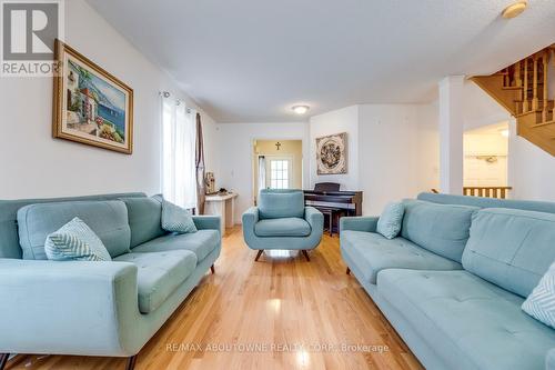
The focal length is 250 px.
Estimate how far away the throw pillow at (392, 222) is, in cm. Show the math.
Edge pixels: (396, 201), (388, 239)
True span ≈ 38.6 cm
Apparent span = √((396 − 388)² + (239 − 201)²) = 39 px
Distance = focal length × true span ÷ apparent span = 250 × 38.6 ÷ 39 = 247.4 cm
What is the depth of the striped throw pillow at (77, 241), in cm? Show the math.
Edge pixels: (44, 252), (109, 252)
True span ≈ 35.2 cm
Apparent span = 109 − 44 = 65 px
Distance = focal length × true span ÷ apparent span = 250 × 35.2 ÷ 65 = 135.4 cm
